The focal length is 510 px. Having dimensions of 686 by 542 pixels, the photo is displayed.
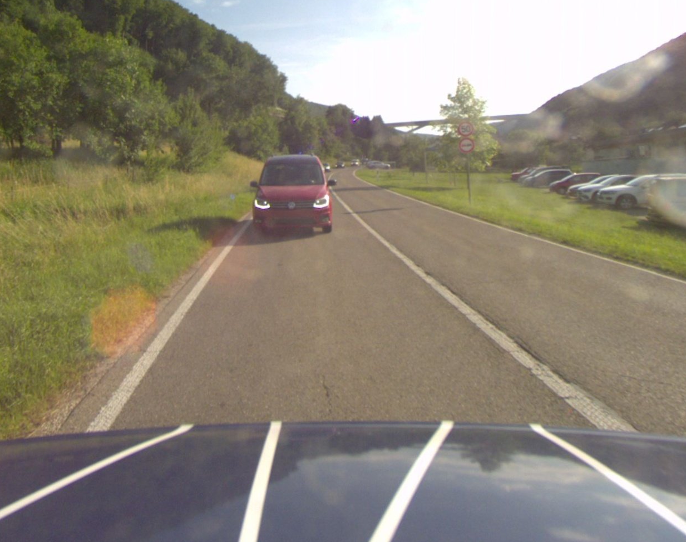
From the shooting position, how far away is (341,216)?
15.4 metres

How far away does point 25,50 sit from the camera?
776 inches

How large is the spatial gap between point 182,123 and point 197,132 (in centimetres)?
316

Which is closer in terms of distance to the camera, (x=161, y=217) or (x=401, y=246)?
(x=401, y=246)

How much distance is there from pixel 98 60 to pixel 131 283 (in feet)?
77.8

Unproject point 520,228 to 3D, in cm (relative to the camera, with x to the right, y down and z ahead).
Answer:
(400, -104, 1243)

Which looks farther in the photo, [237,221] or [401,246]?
[237,221]

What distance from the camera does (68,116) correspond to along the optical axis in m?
22.9

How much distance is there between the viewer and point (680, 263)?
9.62 meters

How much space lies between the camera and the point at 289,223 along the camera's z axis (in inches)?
416

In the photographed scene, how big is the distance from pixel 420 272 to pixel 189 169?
976 inches

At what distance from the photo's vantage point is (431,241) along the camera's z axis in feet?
35.6

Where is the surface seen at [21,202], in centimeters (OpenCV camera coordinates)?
(-847, -169, 1224)

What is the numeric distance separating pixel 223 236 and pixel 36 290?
17.7 ft

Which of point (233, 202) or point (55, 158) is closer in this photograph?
point (233, 202)

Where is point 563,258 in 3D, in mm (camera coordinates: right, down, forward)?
(3596, -285, 9152)

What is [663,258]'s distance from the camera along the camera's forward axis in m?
10.0

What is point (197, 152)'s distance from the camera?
106ft

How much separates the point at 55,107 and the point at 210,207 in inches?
446

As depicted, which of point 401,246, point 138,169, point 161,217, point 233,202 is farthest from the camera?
point 138,169

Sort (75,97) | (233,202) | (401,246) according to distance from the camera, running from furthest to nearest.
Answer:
1. (75,97)
2. (233,202)
3. (401,246)

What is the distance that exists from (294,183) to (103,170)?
1588cm

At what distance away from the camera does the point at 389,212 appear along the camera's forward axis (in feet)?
54.2
